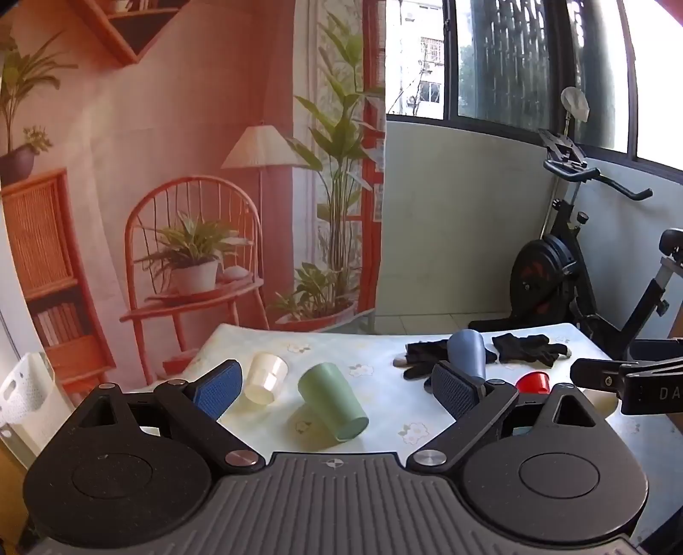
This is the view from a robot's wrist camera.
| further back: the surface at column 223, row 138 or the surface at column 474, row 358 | the surface at column 223, row 138 |
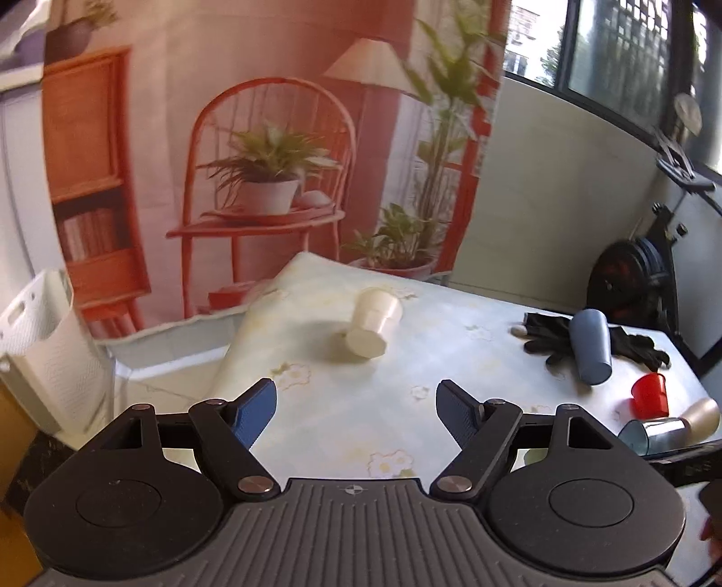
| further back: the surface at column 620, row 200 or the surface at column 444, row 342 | the surface at column 620, row 200 |
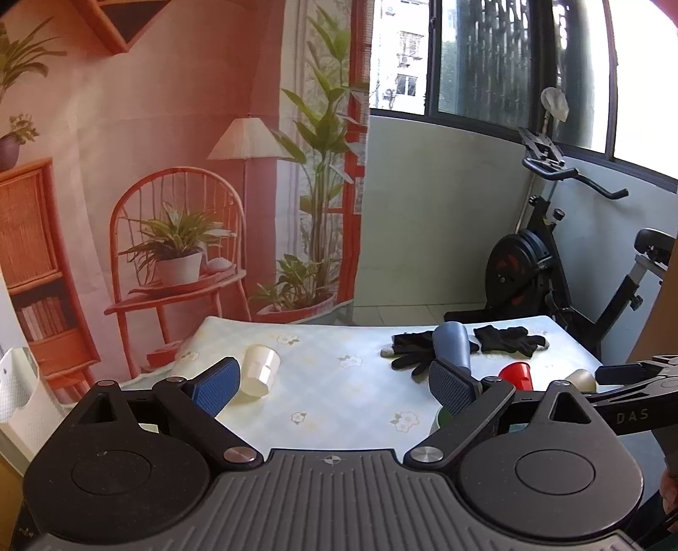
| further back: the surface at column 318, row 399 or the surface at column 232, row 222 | the surface at column 232, row 222 |
